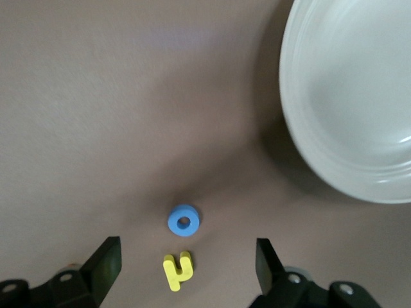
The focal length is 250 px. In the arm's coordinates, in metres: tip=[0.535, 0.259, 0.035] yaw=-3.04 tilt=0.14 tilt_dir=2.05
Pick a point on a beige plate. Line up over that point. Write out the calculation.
Beige plate: pixel (347, 96)
Spot straight below the gripper: (190, 217)
Offset right in the picture ≈ 0.118 m
Offset up in the picture ≈ 0.095 m
Picture right, in the arm's axes = (cos(yaw), sin(yaw)) = (cos(-3.04), sin(-3.04)) = (-0.995, -0.101)
Picture up, in the arm's axes = (-sin(yaw), cos(yaw)) = (0.101, -0.995)
Move = offset right × picture right + offset up × picture up = 0.118 × (-0.995, -0.101) + 0.095 × (0.101, -0.995) = (-0.108, -0.106) m
Goal = tip + move = (0.535, 0.259) + (-0.108, -0.106) = (0.427, 0.153) m
Distance to move = √((-0.108)² + (-0.106)²) = 0.151 m
Already lined up (within 0.02 m)? 0.151 ≥ 0.02, so no
